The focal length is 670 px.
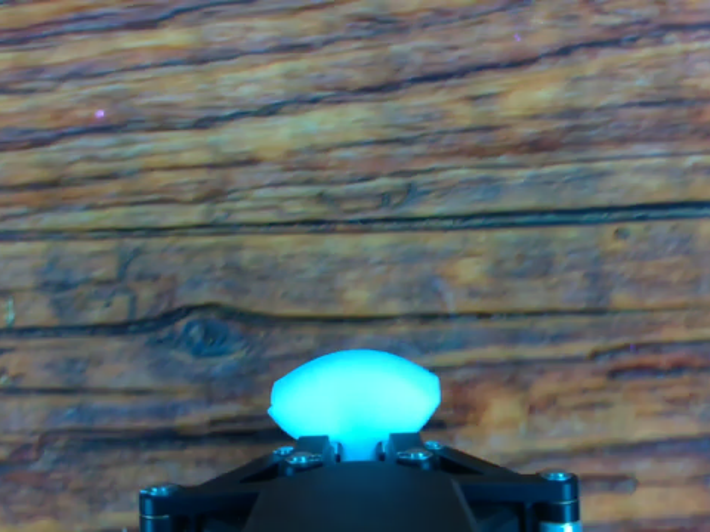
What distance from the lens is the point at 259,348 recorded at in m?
0.302

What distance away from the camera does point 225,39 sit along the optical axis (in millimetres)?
297

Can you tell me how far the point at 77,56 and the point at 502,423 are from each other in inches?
9.85

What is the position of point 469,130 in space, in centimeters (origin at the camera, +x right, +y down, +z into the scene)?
(5.0, -5.9, 29.2)

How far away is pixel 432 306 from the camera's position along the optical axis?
29.6cm

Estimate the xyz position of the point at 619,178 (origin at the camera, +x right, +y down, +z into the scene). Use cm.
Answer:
(11.4, -3.8, 28.8)

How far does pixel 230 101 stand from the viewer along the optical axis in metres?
0.299

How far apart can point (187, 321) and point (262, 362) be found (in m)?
0.039

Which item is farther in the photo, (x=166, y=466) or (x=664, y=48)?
(x=166, y=466)

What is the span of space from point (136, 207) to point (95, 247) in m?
0.026

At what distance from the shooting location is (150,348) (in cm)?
30.6

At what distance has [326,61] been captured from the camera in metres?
0.295

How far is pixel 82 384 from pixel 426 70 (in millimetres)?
210

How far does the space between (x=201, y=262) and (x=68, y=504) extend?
13.0 centimetres

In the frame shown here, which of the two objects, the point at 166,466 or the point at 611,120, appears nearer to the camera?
the point at 611,120

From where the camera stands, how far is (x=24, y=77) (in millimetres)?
305

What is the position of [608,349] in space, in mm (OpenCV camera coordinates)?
(111, 37, 291)

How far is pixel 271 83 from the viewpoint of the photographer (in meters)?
0.297

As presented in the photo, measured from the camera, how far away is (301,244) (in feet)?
0.981

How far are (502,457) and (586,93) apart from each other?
0.163 meters
